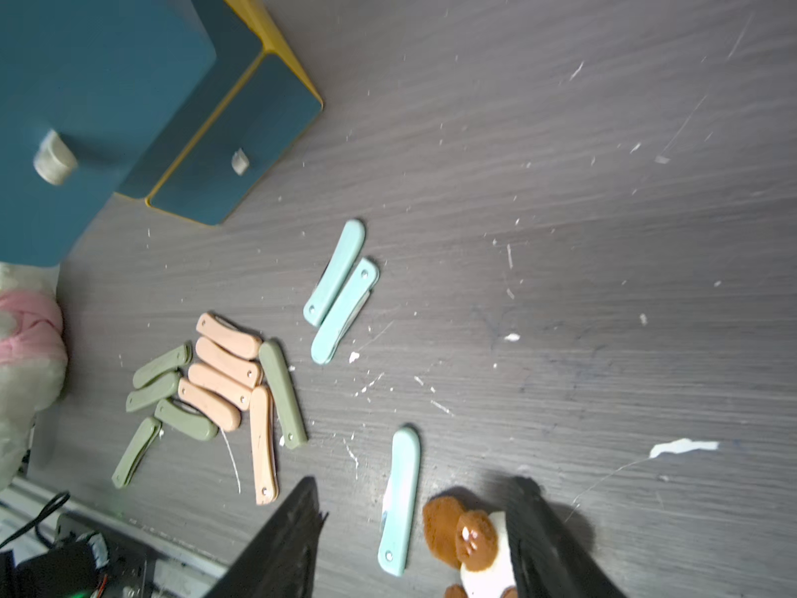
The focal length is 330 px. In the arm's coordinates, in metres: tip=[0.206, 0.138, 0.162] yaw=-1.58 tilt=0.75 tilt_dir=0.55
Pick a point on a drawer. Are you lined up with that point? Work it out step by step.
Drawer: pixel (273, 108)
Spot straight below the gripper: (523, 413)
Offset right in the picture ≈ -0.209 m
Offset up in the picture ≈ 0.250 m
Picture right, in the arm's axes = (cos(yaw), sin(yaw)) = (cos(-1.58), sin(-1.58)) = (-0.009, -1.000)
Picture up, in the arm's axes = (-sin(yaw), cos(yaw)) = (1.000, -0.009)
Move = offset right · picture right + offset up · picture up = -0.209 · (-0.009, -1.000) + 0.250 · (1.000, -0.009) = (0.252, 0.207) m
Target = tip + move = (0.206, 0.138) + (0.252, 0.207) = (0.458, 0.345) m
Distance to move = √(0.252² + 0.207²) = 0.326 m
Lined up (within 0.02 m)? 0.326 ≥ 0.02, so no
